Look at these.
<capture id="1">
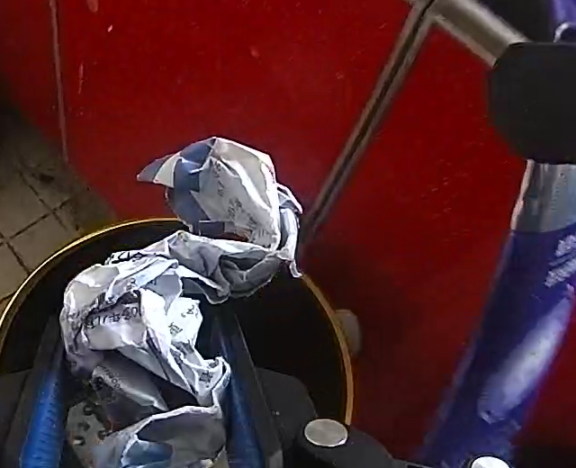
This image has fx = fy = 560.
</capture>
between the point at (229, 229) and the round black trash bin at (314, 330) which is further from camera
round black trash bin at (314, 330)
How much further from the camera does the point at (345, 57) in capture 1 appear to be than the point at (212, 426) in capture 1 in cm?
25.4
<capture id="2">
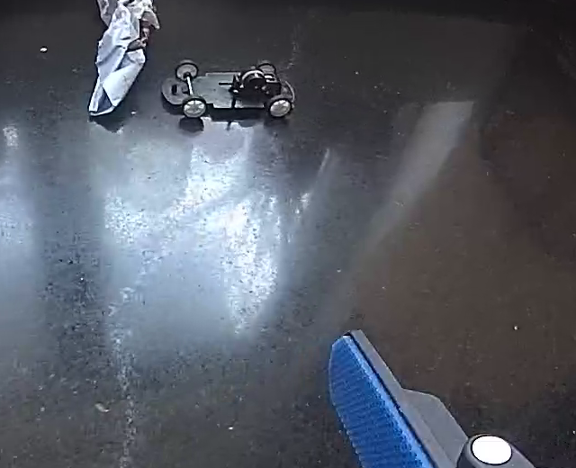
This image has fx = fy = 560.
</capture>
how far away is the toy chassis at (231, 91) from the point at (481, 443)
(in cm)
25.1
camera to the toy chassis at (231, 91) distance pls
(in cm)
29.9
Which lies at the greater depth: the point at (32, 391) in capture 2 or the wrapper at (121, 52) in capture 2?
wrapper at (121, 52) in capture 2
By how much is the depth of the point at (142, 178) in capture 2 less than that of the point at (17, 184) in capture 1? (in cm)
67.5
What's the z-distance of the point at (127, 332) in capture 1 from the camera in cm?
9.3
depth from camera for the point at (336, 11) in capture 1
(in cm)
33.3
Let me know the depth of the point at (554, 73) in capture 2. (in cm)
44.2
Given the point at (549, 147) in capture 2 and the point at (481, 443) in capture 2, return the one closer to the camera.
point at (481, 443) in capture 2
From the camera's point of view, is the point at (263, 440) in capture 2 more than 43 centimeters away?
no
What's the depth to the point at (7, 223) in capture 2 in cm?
21.6
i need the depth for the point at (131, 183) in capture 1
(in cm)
70.0
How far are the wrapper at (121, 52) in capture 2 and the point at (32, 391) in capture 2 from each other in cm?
18.1
